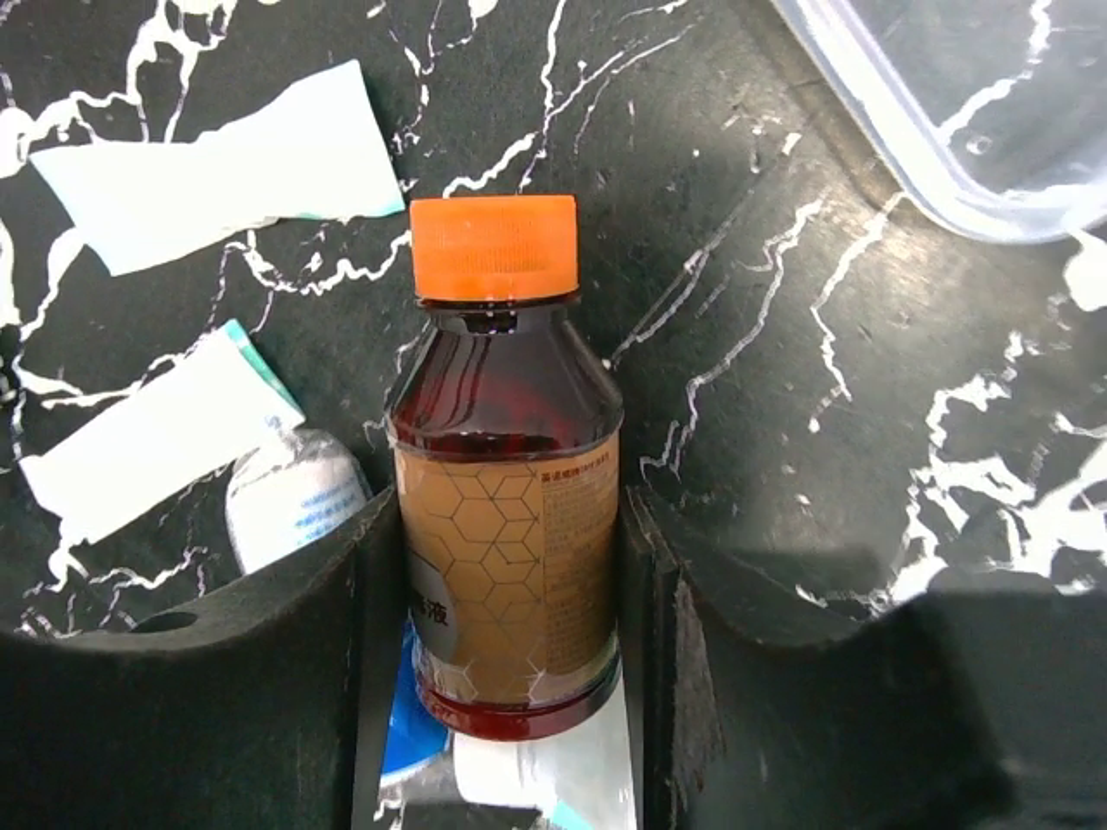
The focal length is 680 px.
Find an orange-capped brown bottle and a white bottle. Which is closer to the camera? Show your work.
Orange-capped brown bottle: at (505, 414), depth: about 11.1 cm
White bottle: at (571, 773), depth: about 14.2 cm
Comparison: 11.1 < 14.2
Closer: orange-capped brown bottle
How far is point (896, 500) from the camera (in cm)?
15.0
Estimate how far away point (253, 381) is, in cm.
16.8
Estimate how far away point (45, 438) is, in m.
0.200
